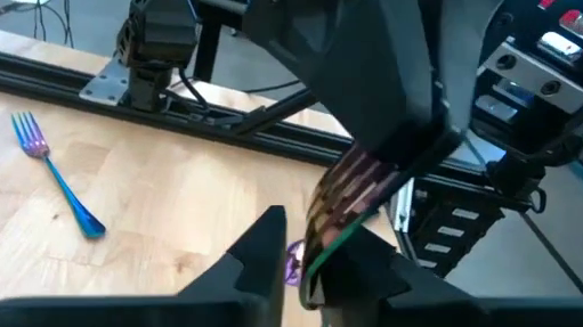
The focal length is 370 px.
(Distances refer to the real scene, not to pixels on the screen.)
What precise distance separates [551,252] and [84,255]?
95.61 inches

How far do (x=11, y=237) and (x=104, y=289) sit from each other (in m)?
0.099

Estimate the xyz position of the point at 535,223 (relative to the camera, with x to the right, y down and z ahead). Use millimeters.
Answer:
(1469, 364, 2296)

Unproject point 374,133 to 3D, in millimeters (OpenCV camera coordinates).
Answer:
(15, -5, 69)

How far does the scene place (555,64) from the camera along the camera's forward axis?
0.138 metres

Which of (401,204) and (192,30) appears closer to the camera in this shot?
(192,30)

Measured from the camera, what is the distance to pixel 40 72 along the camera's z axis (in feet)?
1.648

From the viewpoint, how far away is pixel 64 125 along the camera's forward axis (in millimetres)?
453

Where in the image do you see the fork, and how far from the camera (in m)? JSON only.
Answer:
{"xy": [58, 172], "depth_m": 0.386}

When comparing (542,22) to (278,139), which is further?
(278,139)

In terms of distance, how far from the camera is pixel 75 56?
0.585m

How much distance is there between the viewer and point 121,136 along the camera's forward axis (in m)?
0.474

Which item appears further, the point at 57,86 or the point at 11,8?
the point at 11,8

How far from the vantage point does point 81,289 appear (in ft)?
0.985

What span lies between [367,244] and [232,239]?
333 millimetres

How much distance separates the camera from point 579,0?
126 mm

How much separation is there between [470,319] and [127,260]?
34.8cm

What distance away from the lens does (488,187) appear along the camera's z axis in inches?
25.06
